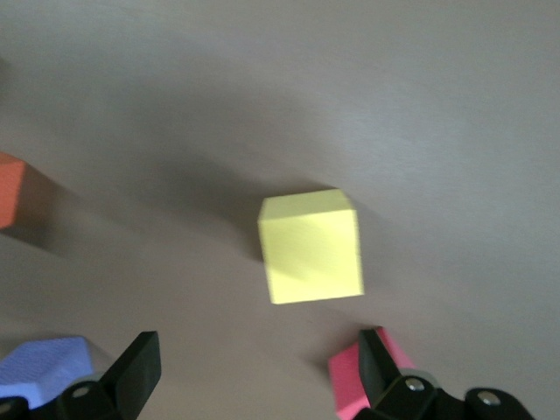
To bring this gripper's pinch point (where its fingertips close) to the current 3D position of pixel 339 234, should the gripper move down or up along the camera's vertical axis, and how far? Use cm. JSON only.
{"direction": "up", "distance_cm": 4.5}

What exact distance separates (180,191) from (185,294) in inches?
3.62

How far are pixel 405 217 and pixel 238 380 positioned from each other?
21.3 centimetres

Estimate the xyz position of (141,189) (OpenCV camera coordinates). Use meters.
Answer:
(-0.114, -0.018, 0.274)

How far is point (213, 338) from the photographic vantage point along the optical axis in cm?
30.6

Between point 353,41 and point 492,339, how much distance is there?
275mm

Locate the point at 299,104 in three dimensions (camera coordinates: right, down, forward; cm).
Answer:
(1.3, -8.0, 25.3)

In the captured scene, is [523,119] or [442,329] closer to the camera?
[523,119]

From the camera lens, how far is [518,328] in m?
0.29

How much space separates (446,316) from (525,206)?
111 millimetres

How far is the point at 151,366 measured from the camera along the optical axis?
0.14 m

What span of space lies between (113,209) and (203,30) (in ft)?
0.52

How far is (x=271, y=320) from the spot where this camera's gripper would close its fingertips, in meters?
0.14

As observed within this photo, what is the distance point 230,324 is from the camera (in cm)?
30.2

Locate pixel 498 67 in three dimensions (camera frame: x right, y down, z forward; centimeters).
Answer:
(15.5, -10.3, 24.1)

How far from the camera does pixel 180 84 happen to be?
0.828 ft

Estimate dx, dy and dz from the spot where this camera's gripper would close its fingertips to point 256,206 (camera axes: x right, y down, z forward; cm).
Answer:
(-1.0, -6.4, 11.0)

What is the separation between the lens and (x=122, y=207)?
279 millimetres

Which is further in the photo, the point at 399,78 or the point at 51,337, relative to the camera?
the point at 51,337

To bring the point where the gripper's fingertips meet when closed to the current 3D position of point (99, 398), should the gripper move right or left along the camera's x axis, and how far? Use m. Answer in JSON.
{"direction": "left", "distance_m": 0.043}

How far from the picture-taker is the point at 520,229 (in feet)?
0.89

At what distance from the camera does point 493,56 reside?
0.24m

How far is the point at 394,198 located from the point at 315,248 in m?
0.09

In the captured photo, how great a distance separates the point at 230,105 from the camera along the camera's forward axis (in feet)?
0.84

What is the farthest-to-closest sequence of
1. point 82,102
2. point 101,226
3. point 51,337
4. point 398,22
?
1. point 51,337
2. point 101,226
3. point 82,102
4. point 398,22

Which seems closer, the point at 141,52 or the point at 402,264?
the point at 141,52

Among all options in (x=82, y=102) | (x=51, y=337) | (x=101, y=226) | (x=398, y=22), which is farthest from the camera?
(x=51, y=337)
